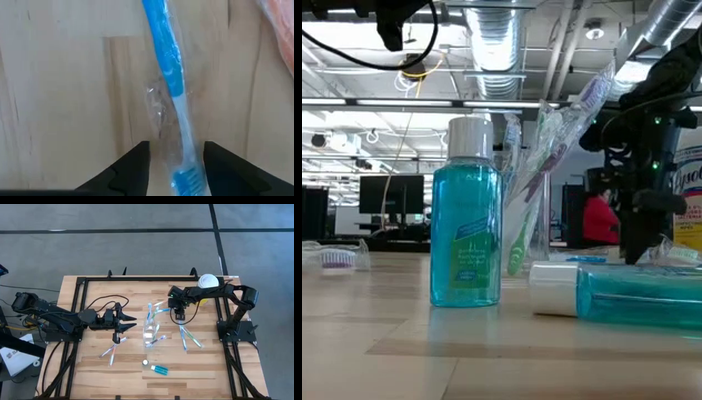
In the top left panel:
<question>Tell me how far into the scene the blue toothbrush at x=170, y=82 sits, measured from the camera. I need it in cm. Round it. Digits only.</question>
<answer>11</answer>
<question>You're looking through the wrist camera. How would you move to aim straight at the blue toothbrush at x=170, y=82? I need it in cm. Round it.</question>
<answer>0 to the left, then 3 up</answer>
